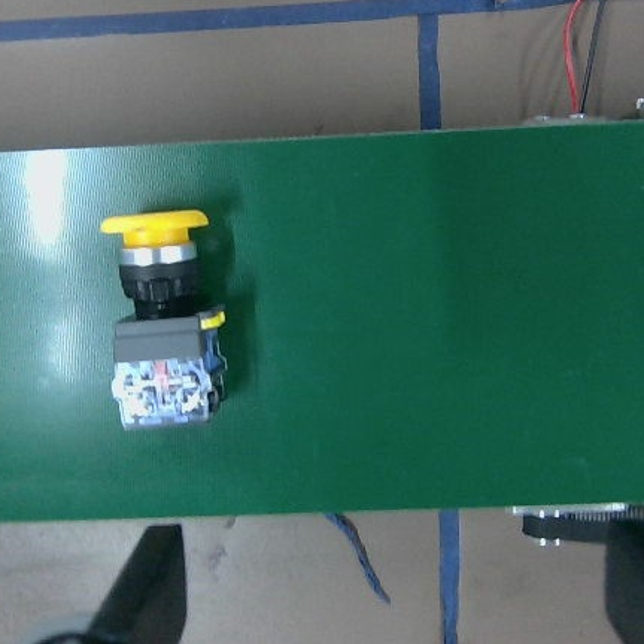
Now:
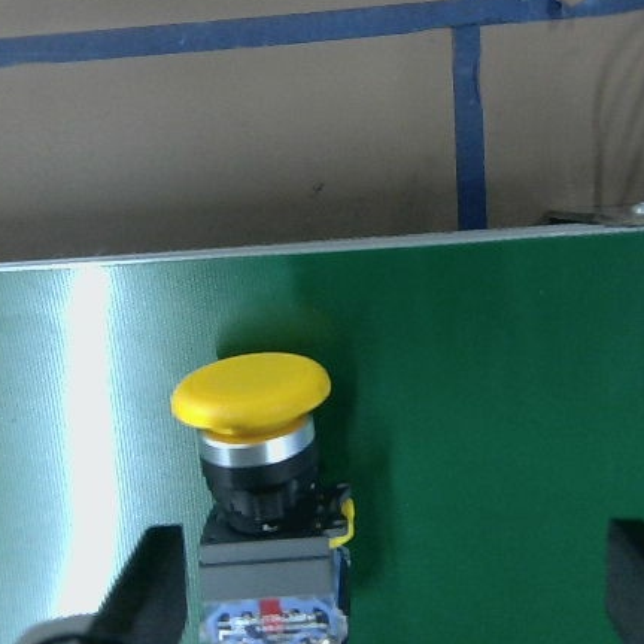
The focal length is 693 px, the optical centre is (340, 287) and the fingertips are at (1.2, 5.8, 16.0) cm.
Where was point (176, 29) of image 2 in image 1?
[220, 12]
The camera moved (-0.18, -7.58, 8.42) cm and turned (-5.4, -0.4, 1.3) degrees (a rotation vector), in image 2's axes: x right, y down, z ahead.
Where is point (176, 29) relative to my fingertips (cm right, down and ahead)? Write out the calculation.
In image 1: (220, 12)
Lens distortion: small
Corrected for the turn = (220, 12) rotated by (5.4, 0.4, -1.3) degrees = (213, -63)
Parallax in y = -63 - 29 = -92 px
Pixels from centre = -63 - 287 = -350 px
Depth = (focal length * move down - pixels from centre * move ahead) / parallax = (693 * (-7.58) - (-350) * 8.42) / (-92) = (-5252.94 - (-2947)) / (-92) = -2305.94 / (-92) = 25.1 cm
Right of the camera = (x - centre x) * depth / focal length = (176 - 340) * 25.1 / 693 = -5.9 cm
Down from the camera = (y - centre y) * depth / focal length = (29 - 287) * 25.1 / 693 = -9.3 cm
Offset = (right, down, depth) - fingertips = (-5.9, -9.3, 25.1) - (1.2, 5.8, 16.0) = (-7.1, -15.1, 9.1) cm
Between the fingers? no
